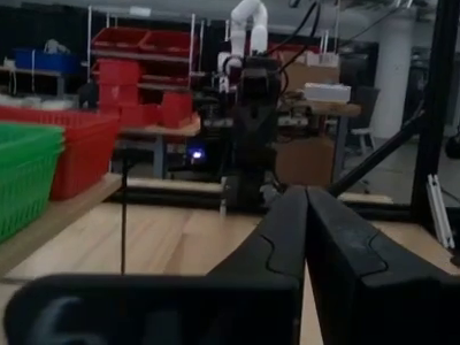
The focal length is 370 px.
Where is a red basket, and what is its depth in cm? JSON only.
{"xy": [119, 39], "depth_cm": 485.1}
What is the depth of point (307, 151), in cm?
273.0
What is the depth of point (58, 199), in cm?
35.4
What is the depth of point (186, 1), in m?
5.110
